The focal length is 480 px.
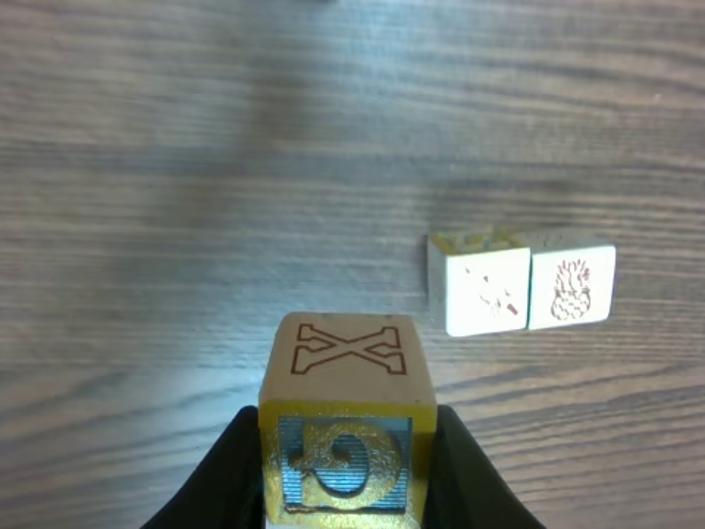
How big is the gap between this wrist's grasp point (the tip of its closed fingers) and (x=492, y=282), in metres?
0.09

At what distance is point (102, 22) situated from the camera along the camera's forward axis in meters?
0.15

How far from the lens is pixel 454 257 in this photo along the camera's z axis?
165 millimetres

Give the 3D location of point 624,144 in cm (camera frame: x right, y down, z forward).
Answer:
(10.6, -4.7, 18.8)

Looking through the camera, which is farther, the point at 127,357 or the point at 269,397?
the point at 127,357

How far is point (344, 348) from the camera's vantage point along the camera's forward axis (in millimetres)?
93

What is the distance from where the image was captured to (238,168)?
0.17 meters

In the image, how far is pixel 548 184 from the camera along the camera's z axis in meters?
0.19

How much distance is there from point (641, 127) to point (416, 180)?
0.295 feet

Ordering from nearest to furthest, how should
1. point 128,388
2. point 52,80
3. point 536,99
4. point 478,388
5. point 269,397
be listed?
point 269,397, point 52,80, point 536,99, point 128,388, point 478,388

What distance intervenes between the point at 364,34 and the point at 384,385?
0.13 meters

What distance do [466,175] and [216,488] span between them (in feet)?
0.49

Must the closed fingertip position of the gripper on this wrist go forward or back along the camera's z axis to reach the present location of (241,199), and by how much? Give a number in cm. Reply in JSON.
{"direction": "forward", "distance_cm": 8.2}

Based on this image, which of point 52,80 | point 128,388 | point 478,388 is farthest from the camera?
point 478,388

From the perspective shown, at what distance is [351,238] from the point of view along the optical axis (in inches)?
7.39

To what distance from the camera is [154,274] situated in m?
0.18

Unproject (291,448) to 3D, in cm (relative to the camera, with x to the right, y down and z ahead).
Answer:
(-1.1, 3.2, 8.2)

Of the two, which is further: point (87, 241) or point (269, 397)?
point (87, 241)

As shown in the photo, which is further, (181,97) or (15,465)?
(15,465)

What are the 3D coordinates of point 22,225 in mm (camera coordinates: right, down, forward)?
(-121, -14, 171)

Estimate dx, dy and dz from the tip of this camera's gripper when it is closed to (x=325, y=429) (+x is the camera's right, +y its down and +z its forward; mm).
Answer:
(-1, -6, -14)

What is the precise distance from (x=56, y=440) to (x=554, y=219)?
231mm

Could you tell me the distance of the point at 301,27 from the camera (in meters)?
0.16

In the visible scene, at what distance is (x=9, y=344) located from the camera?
0.609 feet

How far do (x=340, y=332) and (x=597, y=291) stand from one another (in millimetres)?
117

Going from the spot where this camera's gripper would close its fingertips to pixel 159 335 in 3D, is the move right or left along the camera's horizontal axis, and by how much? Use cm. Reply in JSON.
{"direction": "left", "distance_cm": 7.5}

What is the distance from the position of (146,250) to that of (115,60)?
6.7 cm
